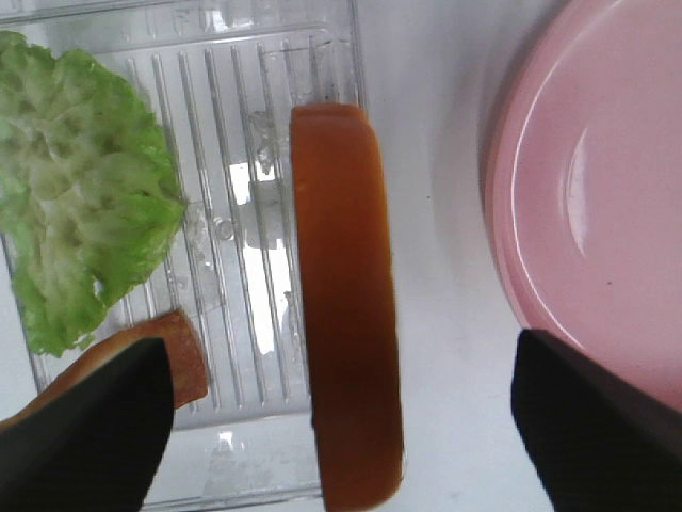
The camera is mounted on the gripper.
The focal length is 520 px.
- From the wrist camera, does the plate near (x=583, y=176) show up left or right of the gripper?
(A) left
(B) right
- B
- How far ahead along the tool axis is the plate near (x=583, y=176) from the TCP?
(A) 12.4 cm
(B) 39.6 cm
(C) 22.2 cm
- A
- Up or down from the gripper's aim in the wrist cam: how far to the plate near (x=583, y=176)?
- 1.3 cm up
